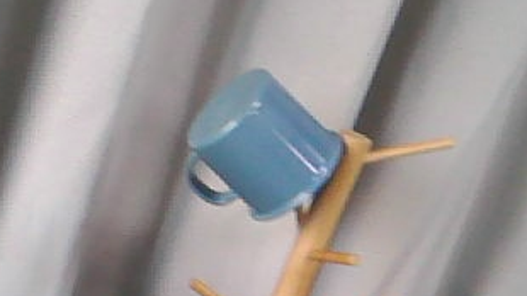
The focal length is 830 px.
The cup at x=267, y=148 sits 18.8 in from the camera.
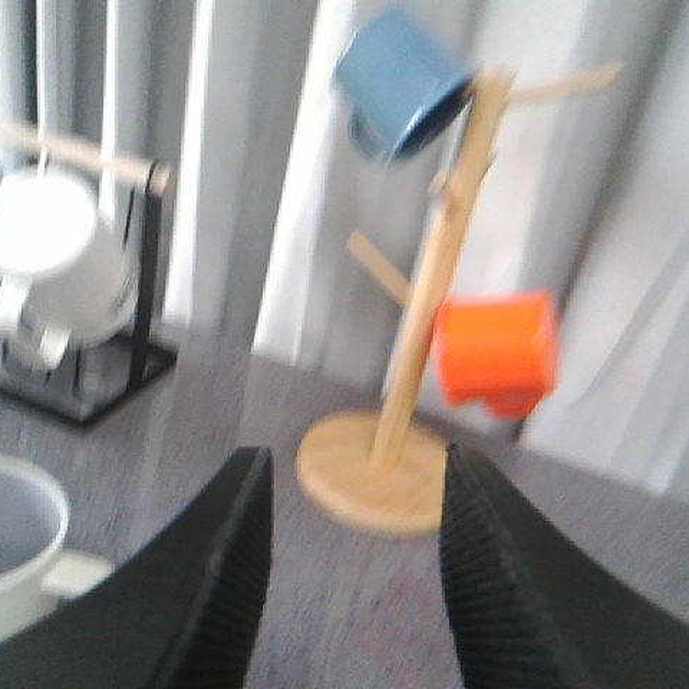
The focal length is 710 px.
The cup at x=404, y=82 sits 17.1 in from the camera.
